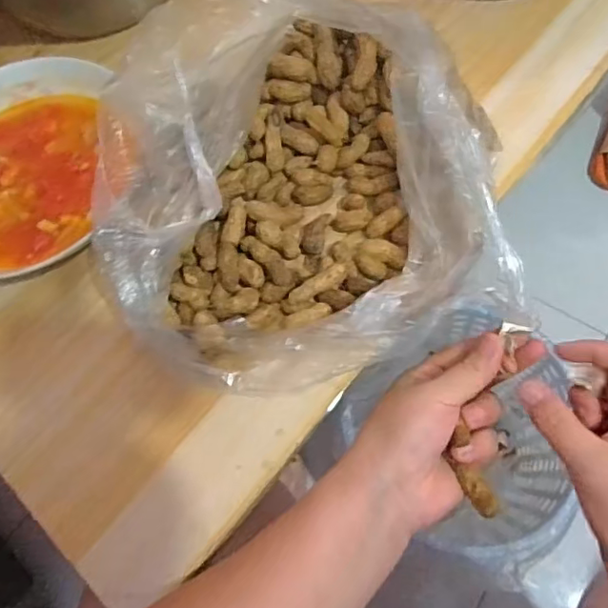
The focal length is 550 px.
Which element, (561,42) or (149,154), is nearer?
(149,154)

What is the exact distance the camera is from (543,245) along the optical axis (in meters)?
1.07

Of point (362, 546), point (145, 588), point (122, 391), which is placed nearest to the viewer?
point (362, 546)

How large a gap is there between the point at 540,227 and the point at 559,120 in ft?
2.53

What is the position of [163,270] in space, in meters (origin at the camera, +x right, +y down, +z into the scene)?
(-0.083, -0.022, 0.338)

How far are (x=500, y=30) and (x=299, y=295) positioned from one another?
0.923ft

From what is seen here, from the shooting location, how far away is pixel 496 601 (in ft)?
2.50

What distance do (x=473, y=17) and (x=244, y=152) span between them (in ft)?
0.75

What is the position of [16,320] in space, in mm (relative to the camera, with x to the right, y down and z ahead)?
(-198, 9, 404)

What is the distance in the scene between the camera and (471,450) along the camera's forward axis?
0.33m

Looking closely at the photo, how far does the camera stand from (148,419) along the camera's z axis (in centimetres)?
36.9

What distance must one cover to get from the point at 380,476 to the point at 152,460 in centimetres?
14.4

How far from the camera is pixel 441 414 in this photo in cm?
31.7

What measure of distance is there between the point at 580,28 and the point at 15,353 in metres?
0.49

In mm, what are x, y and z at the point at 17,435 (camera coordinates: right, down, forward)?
(-178, 80, 374)

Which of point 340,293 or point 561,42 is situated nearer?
point 340,293

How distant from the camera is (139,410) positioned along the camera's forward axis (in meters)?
0.37

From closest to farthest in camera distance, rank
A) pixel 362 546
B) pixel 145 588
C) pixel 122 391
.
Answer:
pixel 362 546 < pixel 145 588 < pixel 122 391

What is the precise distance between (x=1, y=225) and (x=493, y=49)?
0.40 m

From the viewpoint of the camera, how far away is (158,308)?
345 millimetres

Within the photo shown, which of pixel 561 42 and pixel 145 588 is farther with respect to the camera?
pixel 561 42

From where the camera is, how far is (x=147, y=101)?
0.34 m

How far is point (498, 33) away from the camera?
0.42 metres
